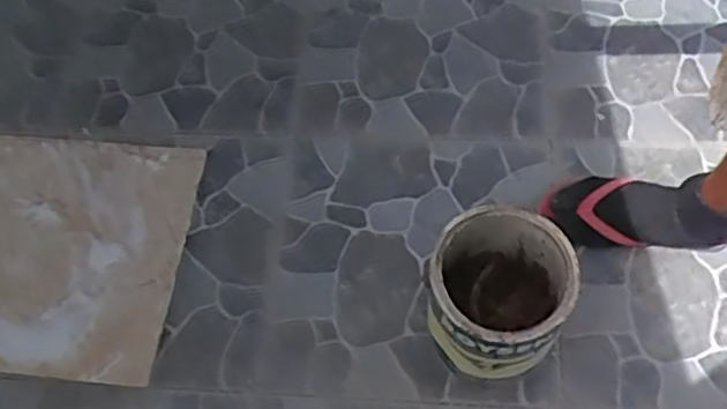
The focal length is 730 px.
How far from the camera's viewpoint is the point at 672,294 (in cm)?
95.4

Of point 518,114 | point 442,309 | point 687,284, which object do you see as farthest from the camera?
point 518,114

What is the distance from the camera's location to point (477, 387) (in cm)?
90.9

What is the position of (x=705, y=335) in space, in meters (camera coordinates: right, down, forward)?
(0.430, 0.164, 0.920)

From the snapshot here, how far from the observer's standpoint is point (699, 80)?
1111 millimetres

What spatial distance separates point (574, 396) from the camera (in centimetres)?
89.8

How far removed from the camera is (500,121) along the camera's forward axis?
1102 mm

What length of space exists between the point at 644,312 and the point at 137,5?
0.883 meters

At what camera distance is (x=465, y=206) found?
40.14 inches

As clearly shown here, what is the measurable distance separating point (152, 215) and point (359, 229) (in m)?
0.292

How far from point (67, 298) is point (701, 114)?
0.930 metres

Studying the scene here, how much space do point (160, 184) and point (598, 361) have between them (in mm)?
637

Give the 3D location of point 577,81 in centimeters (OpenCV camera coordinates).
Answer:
(32.4, -18.6, 110.8)

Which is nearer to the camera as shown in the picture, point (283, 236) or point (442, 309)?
point (442, 309)

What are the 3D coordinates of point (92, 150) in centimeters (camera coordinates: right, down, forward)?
(-39.4, -7.8, 106.7)

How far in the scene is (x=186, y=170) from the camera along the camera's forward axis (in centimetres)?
105.3

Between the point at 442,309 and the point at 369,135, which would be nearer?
the point at 442,309

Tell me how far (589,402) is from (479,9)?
647 millimetres

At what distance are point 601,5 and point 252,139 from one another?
599mm

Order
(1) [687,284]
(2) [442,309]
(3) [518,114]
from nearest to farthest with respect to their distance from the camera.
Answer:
(2) [442,309]
(1) [687,284]
(3) [518,114]

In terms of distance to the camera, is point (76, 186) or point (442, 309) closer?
point (442, 309)

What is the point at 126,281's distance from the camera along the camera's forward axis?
0.991 m

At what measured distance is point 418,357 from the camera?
0.933 metres
